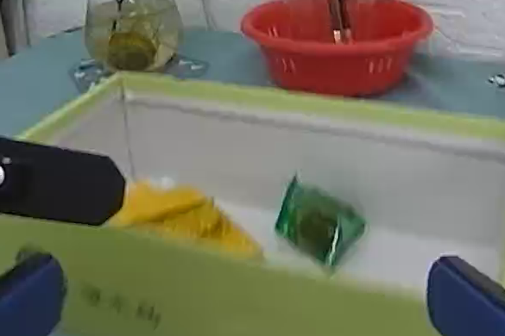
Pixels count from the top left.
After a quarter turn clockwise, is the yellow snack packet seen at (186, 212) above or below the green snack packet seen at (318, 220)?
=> above
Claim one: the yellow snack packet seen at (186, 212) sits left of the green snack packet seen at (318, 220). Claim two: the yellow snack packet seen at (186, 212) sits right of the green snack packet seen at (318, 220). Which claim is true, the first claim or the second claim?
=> the first claim
